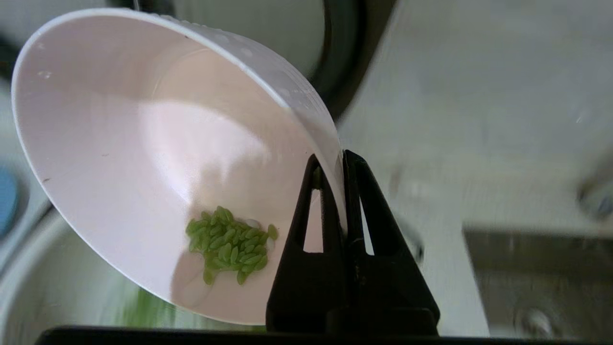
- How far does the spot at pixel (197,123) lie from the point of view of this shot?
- 7.2 inches
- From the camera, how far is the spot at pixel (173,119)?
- 7.2 inches
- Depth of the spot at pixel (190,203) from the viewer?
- 7.8 inches
